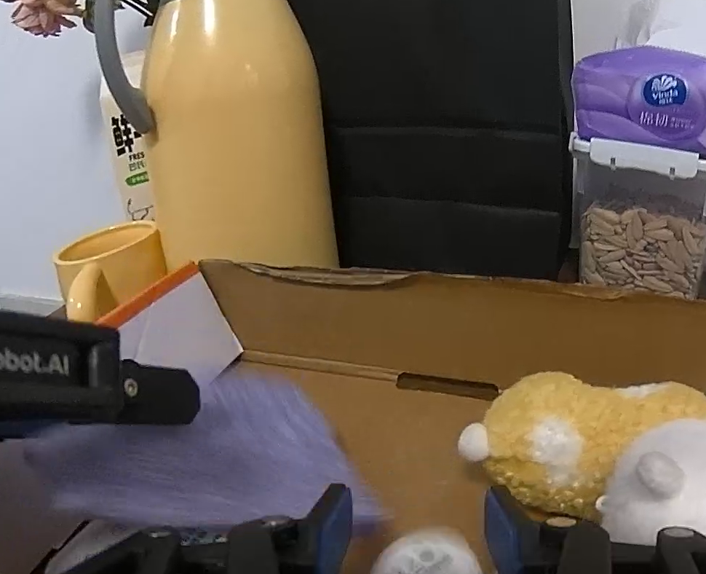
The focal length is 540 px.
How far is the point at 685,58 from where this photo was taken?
0.29 m

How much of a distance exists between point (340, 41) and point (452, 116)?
121 millimetres

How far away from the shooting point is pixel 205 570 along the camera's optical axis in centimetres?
8.4

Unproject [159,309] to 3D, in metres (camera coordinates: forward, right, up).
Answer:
(0.303, -0.114, -0.011)

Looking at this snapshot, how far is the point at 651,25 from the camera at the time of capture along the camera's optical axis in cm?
34.4

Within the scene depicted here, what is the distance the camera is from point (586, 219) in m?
0.38

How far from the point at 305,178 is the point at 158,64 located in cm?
13.7

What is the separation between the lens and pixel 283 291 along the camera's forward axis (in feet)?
1.06

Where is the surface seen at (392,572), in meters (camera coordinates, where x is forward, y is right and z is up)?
(0.175, 0.013, -0.102)

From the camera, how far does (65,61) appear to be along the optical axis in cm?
74.0

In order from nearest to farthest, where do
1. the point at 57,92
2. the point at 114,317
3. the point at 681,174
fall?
the point at 114,317 < the point at 681,174 < the point at 57,92

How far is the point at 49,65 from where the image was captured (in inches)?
29.95

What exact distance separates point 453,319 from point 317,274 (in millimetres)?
81

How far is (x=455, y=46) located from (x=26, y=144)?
0.84m

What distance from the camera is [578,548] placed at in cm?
7.6

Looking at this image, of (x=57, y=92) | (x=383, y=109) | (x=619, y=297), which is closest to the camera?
(x=619, y=297)

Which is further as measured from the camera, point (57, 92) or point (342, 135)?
point (57, 92)

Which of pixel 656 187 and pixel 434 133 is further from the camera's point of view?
pixel 434 133

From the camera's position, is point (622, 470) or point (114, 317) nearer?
point (622, 470)

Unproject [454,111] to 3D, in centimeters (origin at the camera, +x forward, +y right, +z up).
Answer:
(40.7, 7.6, 14.0)

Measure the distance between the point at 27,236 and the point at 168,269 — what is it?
76.4cm

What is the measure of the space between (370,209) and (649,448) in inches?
14.12

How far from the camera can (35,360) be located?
0.326 ft
